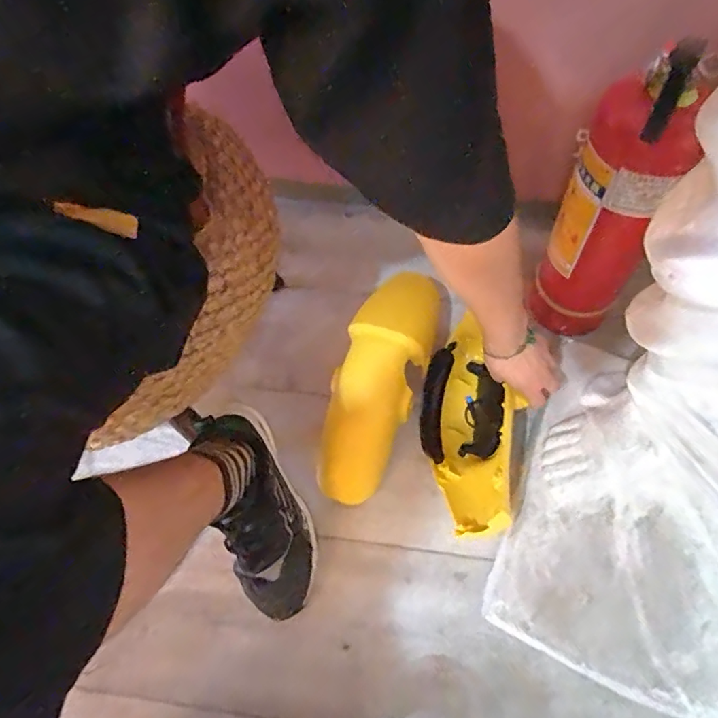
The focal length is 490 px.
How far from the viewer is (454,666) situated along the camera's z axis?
2.001 ft

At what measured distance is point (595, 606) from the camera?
1.824 feet

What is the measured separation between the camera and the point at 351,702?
0.610 metres

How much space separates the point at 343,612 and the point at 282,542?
0.129 m

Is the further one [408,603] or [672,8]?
[408,603]

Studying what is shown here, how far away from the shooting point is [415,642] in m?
0.630

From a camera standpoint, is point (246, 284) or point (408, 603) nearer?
point (246, 284)

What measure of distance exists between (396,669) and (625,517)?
33.0cm

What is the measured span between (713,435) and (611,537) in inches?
7.64

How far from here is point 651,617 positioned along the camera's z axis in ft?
1.778

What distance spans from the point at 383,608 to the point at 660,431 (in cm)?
40.4

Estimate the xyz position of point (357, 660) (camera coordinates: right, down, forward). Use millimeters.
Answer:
(1, 363, 633)

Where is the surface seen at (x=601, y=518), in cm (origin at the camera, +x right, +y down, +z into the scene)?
(29.3, 19.0, 58.9)

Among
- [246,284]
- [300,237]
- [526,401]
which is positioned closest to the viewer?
[246,284]

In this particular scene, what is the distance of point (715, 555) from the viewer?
0.532 meters

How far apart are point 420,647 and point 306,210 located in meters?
0.705

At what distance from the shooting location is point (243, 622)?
0.664 m

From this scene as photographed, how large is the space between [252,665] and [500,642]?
301mm

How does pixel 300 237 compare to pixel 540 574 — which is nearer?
pixel 540 574

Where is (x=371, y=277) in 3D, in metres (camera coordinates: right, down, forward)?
(0.024, -0.151, 0.894)

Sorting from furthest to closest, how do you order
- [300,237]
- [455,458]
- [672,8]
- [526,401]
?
1. [300,237]
2. [455,458]
3. [526,401]
4. [672,8]

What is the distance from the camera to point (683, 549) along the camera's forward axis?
550 millimetres

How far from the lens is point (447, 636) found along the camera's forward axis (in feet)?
2.050
